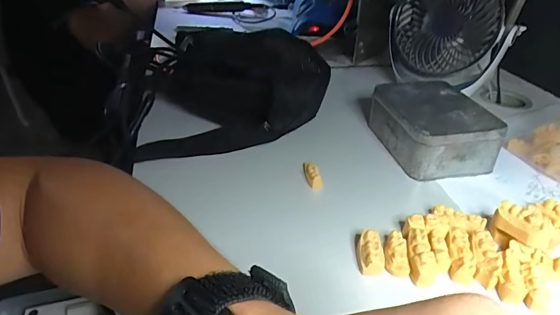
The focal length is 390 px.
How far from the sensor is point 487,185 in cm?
38.3

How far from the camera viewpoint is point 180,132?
428mm

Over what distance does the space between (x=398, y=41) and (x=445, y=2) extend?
72mm

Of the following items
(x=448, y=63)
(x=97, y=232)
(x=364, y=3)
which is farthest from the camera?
(x=364, y=3)

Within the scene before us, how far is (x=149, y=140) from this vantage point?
1.376 ft

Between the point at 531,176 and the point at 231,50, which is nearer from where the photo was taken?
the point at 531,176

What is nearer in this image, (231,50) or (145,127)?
(145,127)

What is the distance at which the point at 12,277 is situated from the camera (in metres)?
0.270

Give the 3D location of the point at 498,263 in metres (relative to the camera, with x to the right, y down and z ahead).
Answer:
(0.154, 0.075, 0.277)

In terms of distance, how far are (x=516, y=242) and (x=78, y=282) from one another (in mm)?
304

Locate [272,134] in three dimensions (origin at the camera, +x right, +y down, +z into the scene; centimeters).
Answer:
(-0.8, -2.5, 42.1)

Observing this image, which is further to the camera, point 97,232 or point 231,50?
point 231,50

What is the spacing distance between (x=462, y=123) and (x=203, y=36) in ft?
1.163

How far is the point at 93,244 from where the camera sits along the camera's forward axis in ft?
0.759

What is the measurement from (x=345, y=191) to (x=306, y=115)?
10.4cm

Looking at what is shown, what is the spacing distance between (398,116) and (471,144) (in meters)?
0.072

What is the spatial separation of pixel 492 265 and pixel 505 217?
47 millimetres

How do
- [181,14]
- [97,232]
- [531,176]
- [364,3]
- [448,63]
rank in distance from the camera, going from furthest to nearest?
[181,14], [364,3], [448,63], [531,176], [97,232]

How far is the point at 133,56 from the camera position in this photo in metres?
0.656

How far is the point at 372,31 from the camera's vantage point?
25.51 inches

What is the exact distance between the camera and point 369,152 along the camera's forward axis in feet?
1.562

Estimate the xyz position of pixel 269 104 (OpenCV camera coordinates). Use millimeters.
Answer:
(-11, -59, 438)

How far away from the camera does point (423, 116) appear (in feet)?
1.269
